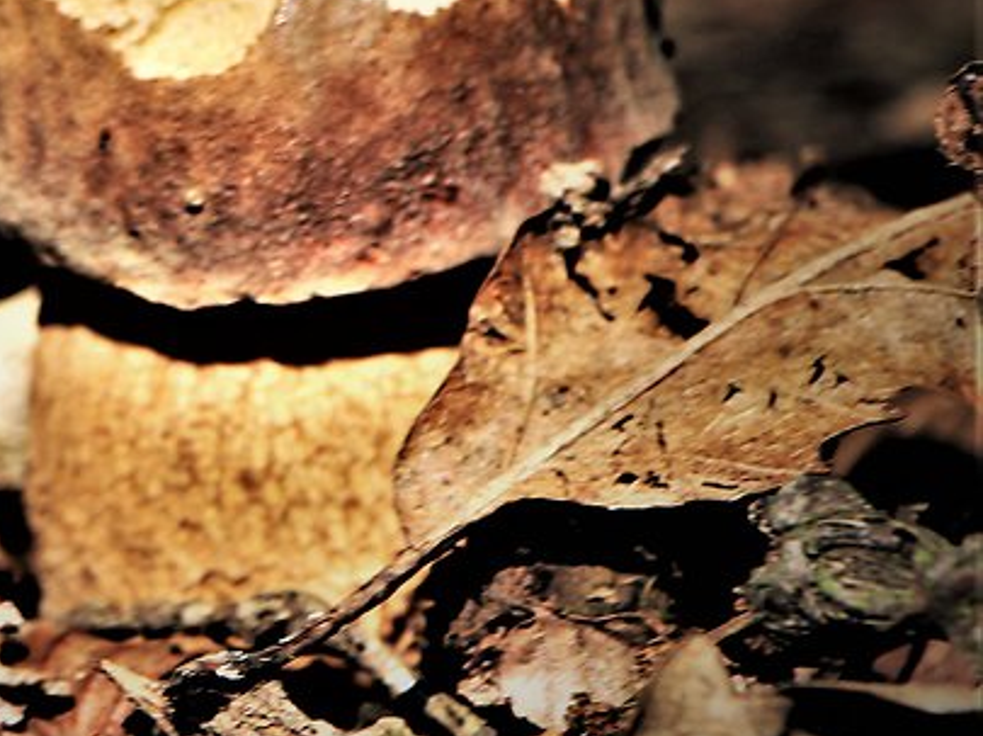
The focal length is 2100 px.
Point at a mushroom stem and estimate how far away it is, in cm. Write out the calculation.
Pixel: (212, 462)
Edges: (27, 491), (411, 423)
Size in pixels = √((411 − 27)² + (491 − 423)²) = 390 px
True size ≈ 2.7 cm
Distance from the camera = focal length × true size ÷ size in pixels = 2100 × 2.7 ÷ 390 = 14.5 cm
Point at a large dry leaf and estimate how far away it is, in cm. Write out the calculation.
Pixel: (692, 355)
Edges: (401, 453), (974, 258)
Size in pixels = √((974 − 401)² + (453 − 258)²) = 605 px
True size ≈ 3.8 cm
Distance from the camera = focal length × true size ÷ size in pixels = 2100 × 3.8 ÷ 605 = 13.2 cm
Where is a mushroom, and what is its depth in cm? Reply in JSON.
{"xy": [275, 146], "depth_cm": 14.0}
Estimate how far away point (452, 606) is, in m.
0.131
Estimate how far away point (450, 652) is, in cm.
13.0
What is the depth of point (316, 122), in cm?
13.9
